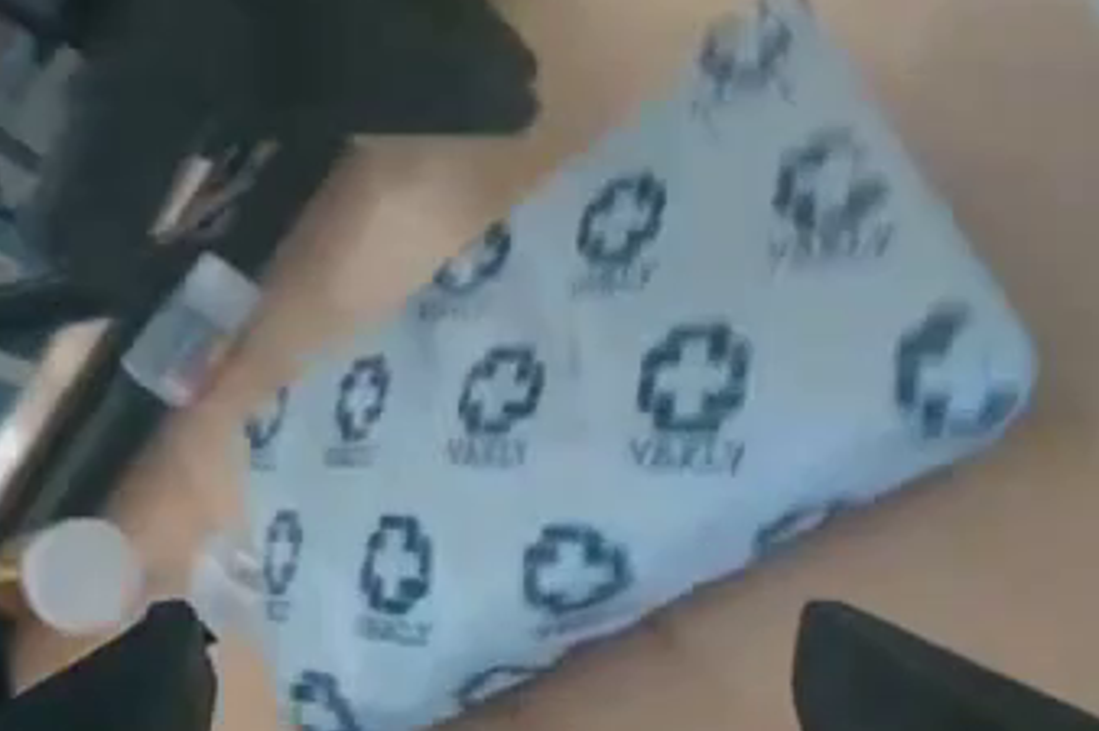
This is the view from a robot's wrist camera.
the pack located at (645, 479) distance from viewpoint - 8.3 inches
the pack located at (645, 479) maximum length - 7.2 inches
